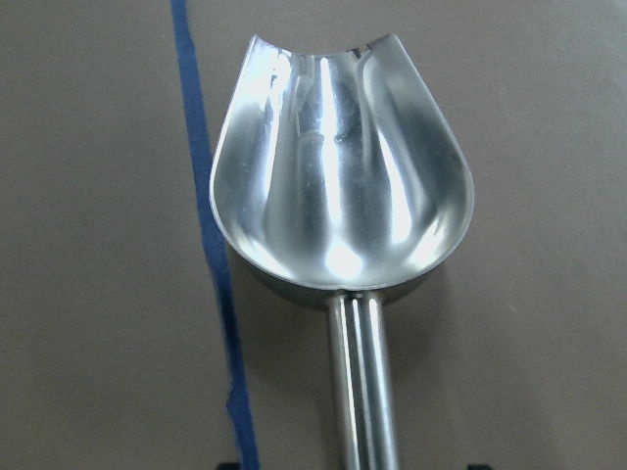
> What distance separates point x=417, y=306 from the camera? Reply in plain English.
Maybe 19.9 cm.
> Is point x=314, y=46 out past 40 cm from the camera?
no
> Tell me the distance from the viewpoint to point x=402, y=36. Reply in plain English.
It's 25.3 cm away.
